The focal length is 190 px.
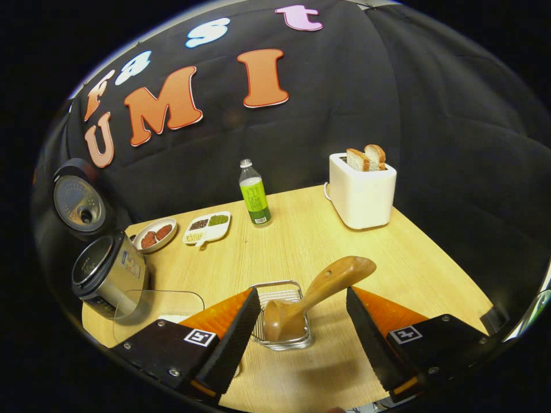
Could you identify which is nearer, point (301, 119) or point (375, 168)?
point (375, 168)

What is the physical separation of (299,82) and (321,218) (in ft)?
1.75

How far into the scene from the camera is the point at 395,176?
1.040 feet

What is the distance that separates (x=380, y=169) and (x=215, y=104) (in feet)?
1.90

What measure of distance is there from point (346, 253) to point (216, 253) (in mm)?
315

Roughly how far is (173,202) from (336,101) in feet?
2.61

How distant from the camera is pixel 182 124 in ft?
1.84

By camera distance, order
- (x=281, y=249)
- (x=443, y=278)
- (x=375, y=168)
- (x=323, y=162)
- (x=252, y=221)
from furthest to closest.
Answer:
(x=323, y=162)
(x=252, y=221)
(x=281, y=249)
(x=375, y=168)
(x=443, y=278)

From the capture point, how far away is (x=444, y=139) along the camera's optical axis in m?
0.39

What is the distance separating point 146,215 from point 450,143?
1.32m

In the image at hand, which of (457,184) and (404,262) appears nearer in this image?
(404,262)

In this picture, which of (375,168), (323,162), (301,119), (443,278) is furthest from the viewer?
(323,162)

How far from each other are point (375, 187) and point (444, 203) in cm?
45.3

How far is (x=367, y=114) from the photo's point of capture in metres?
0.56

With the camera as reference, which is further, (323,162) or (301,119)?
(323,162)

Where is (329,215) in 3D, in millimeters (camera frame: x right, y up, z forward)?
(151, -28, 495)

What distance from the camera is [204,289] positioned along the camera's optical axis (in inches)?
13.14

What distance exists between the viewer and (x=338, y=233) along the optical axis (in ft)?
1.36

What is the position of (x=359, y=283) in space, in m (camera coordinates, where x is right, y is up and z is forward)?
(0.143, -0.155, 0.274)

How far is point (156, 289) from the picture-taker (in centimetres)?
33.9

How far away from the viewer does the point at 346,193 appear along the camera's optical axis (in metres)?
0.37

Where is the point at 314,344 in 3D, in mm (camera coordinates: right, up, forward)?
(47, -226, 189)

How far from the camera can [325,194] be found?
59.9 cm
